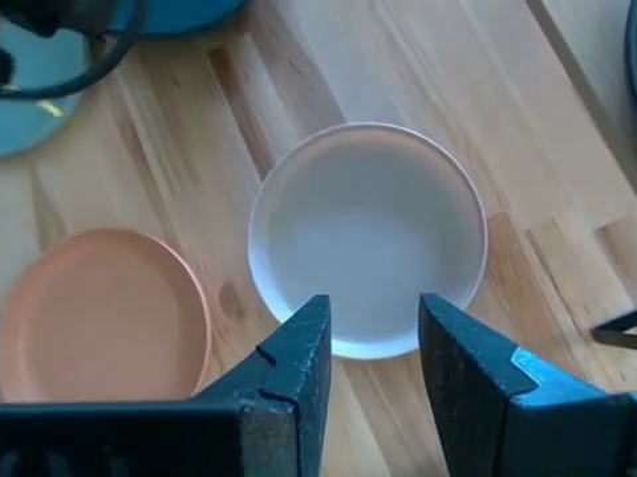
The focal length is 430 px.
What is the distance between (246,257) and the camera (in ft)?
1.21

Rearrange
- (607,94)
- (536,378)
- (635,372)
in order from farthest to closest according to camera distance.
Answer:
(635,372) → (607,94) → (536,378)

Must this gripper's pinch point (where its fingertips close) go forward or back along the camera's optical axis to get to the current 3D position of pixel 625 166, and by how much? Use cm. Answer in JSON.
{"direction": "forward", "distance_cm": 9.1}

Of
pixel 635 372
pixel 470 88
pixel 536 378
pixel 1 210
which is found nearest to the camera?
pixel 536 378

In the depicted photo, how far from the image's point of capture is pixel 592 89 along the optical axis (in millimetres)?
202

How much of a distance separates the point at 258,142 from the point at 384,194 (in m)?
0.12

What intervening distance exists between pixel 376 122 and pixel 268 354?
324mm

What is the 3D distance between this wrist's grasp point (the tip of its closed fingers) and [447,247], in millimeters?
249

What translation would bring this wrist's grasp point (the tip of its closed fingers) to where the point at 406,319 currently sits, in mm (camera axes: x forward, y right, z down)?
(230, 55, 46)

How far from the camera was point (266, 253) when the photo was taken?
36.0 cm

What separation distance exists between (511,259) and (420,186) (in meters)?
0.09

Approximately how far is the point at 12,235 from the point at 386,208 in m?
0.34

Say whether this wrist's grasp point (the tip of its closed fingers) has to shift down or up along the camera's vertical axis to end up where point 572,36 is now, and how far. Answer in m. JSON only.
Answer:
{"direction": "up", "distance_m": 0.119}

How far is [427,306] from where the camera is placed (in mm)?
96

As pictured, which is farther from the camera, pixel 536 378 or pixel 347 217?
pixel 347 217

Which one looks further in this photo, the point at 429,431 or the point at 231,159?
the point at 231,159

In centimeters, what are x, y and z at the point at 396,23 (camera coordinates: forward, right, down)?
(37.9, 6.9, -19.2)

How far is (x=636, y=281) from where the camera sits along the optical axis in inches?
12.52

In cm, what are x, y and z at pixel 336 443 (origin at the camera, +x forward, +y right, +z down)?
(33.5, 1.4, 16.0)

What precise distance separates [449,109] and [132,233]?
0.29 m

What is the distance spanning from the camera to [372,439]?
0.33 meters

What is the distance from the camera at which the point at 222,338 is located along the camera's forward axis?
361 millimetres

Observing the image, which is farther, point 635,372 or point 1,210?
point 1,210

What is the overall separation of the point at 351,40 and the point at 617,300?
12.11 inches

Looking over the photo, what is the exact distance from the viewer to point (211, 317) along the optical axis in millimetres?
365

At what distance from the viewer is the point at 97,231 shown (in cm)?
37.4

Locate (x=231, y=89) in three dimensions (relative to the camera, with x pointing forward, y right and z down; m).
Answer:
(0.394, -0.078, -0.136)
